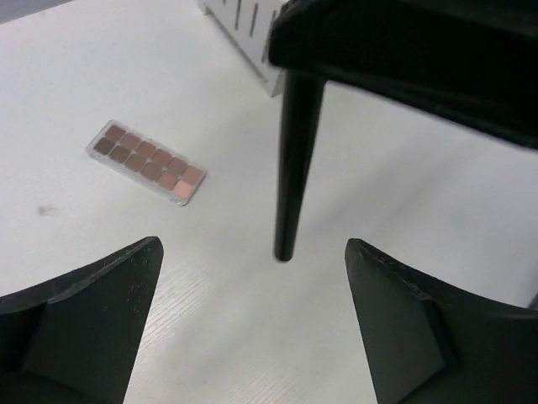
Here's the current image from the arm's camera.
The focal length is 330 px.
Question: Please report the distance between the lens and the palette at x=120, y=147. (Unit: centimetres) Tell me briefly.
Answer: About 38.4 cm.

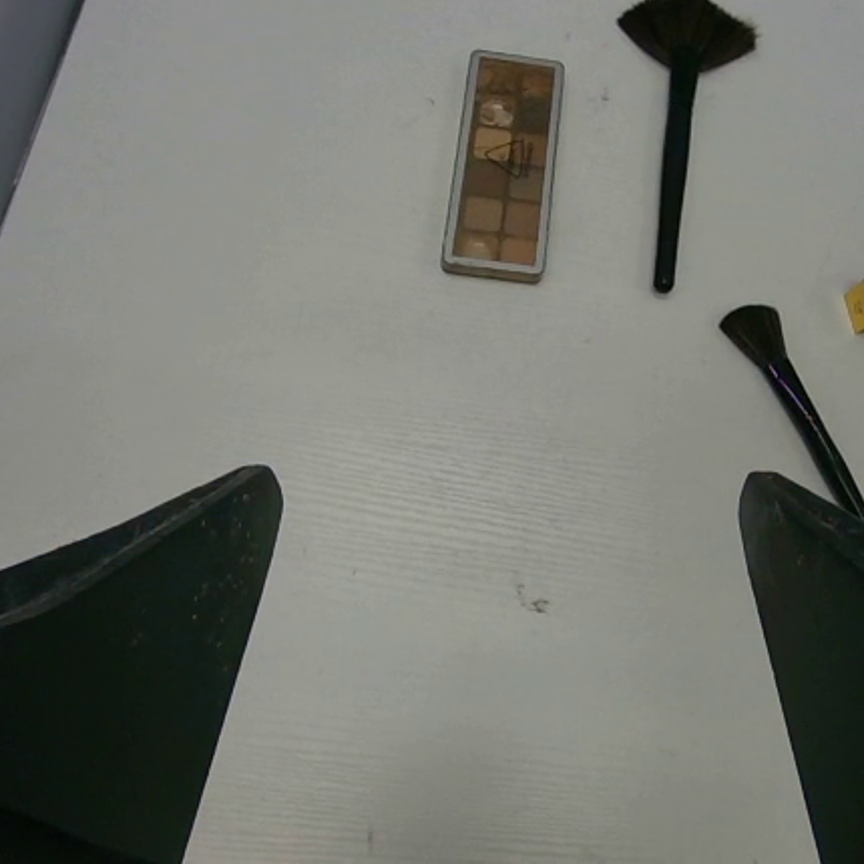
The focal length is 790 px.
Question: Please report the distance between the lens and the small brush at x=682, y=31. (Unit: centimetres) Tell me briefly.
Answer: About 44.1 cm.

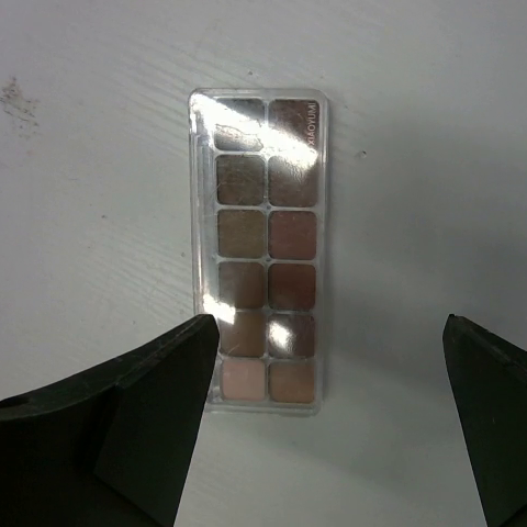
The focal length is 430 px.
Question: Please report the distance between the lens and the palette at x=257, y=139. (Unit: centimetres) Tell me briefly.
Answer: About 16.7 cm.

